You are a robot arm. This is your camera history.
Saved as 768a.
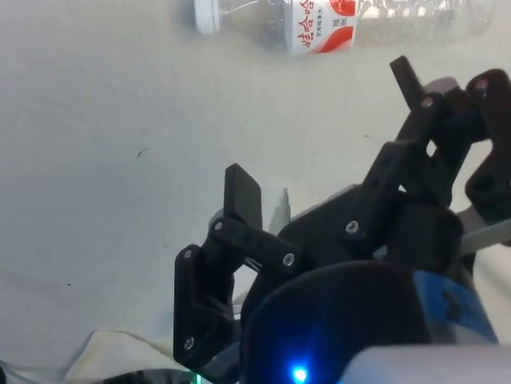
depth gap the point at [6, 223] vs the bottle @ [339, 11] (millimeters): 172
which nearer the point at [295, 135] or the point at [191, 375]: point at [295, 135]
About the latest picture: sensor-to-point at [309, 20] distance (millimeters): 386
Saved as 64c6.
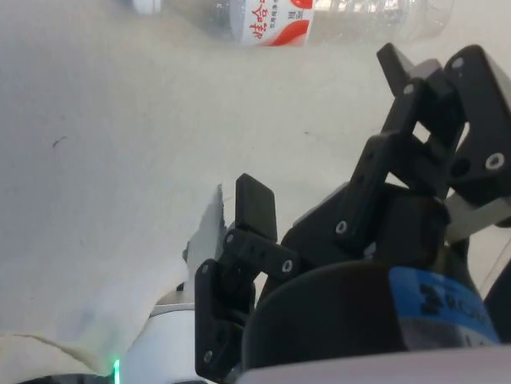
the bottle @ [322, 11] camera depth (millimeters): 359
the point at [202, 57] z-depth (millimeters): 427
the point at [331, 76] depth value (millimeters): 465
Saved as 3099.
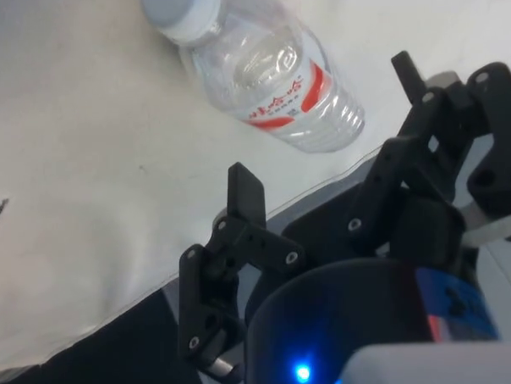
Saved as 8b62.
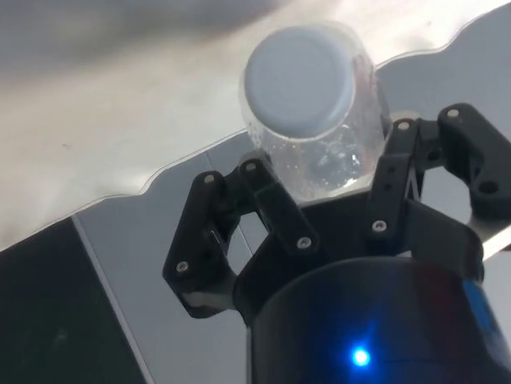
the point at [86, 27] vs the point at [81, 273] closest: point at [86, 27]
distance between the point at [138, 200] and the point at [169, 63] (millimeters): 1095
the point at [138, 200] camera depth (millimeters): 1325
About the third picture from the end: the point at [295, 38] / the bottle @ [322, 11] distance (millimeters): 25
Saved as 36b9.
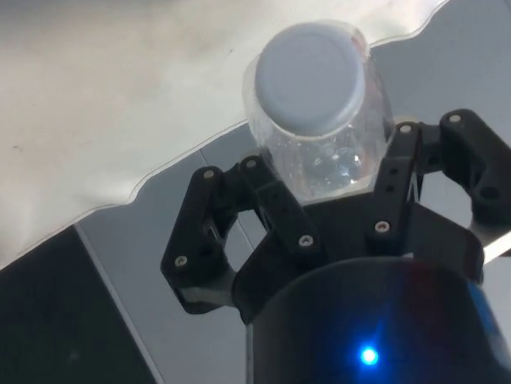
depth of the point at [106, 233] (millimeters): 1355
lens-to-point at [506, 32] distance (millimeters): 1100
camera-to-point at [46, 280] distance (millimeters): 1176
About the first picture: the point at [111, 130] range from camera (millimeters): 497
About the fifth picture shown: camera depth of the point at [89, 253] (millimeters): 1351
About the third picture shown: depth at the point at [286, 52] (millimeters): 259
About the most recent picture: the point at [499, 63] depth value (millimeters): 1105
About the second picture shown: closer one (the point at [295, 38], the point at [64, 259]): point at [295, 38]
